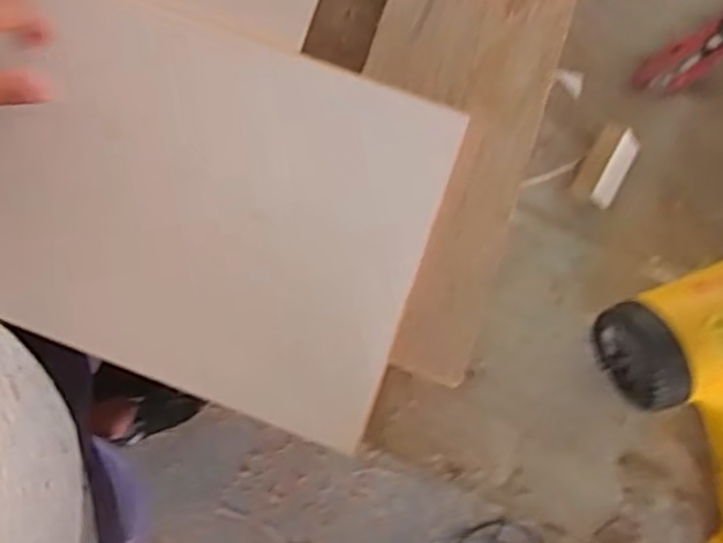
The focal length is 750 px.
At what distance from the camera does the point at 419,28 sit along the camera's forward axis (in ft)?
1.808

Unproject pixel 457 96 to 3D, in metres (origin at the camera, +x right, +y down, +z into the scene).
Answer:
(0.067, -0.125, 0.535)

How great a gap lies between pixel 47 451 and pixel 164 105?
243 mm

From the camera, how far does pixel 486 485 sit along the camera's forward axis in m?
0.529

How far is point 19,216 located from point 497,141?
0.335 metres

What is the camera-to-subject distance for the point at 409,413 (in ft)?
1.722

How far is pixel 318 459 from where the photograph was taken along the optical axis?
1.300 meters

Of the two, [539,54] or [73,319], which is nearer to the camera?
[73,319]

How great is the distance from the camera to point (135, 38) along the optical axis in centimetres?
50.3

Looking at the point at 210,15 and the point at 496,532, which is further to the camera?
the point at 496,532

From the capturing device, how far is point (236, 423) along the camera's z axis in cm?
128.1

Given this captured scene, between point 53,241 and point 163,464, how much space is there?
861 millimetres

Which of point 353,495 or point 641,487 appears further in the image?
point 353,495

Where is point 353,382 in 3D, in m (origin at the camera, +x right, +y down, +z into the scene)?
(-0.006, 0.072, 0.495)

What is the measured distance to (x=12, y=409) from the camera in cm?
36.0

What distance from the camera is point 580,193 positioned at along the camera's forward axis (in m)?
0.565

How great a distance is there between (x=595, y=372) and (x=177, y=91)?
1.157 ft

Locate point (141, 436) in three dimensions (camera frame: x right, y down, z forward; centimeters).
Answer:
(-36.1, 26.9, 120.8)

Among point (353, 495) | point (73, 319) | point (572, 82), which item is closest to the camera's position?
point (73, 319)

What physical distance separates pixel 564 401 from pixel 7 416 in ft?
1.203

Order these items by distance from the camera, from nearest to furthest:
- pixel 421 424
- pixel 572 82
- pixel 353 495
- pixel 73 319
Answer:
pixel 73 319, pixel 421 424, pixel 572 82, pixel 353 495

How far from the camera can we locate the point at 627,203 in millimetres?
575

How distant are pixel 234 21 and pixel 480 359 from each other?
0.295 metres
